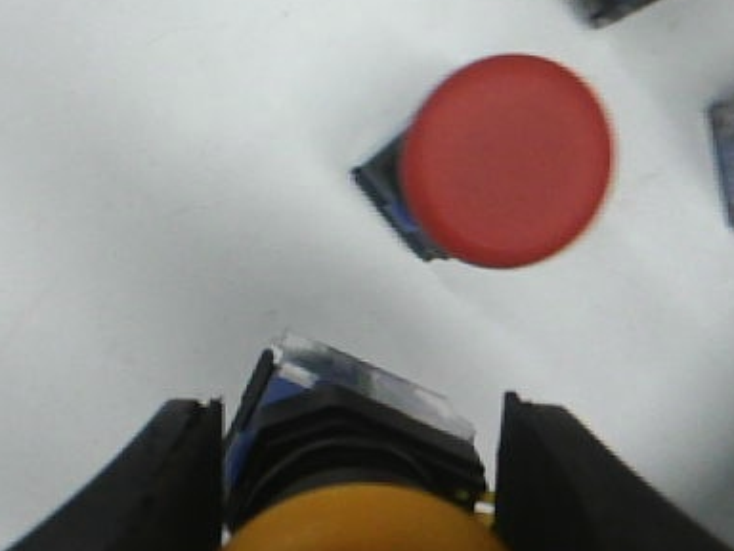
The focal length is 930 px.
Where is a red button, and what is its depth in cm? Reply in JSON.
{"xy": [507, 148], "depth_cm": 15.8}
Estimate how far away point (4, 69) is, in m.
0.221
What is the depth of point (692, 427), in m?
0.246
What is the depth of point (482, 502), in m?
0.149
